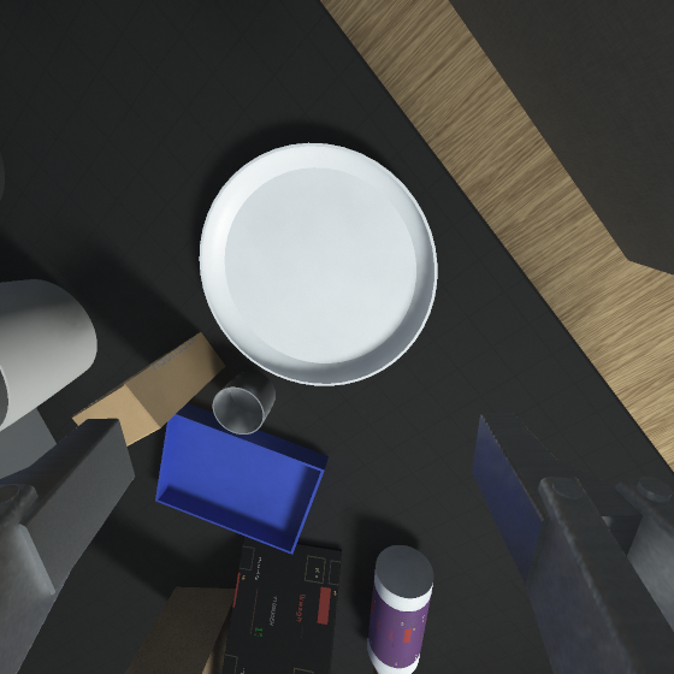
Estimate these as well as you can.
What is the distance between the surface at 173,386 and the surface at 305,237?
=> approx. 12.9 centimetres
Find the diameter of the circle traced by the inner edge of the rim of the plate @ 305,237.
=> approx. 15.5 centimetres
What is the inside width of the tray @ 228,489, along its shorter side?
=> approx. 9.8 centimetres
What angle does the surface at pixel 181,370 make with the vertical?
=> approx. 0°
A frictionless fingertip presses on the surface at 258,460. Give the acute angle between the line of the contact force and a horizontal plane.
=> approx. 90°
